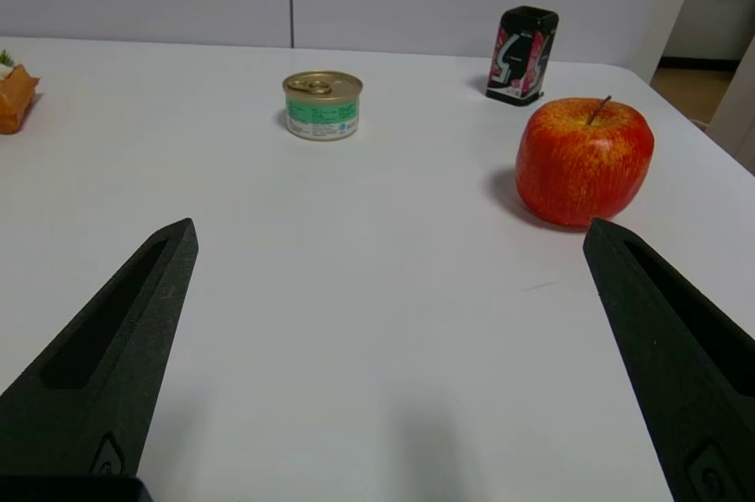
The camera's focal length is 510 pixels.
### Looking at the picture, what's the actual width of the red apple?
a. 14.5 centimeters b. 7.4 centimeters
b

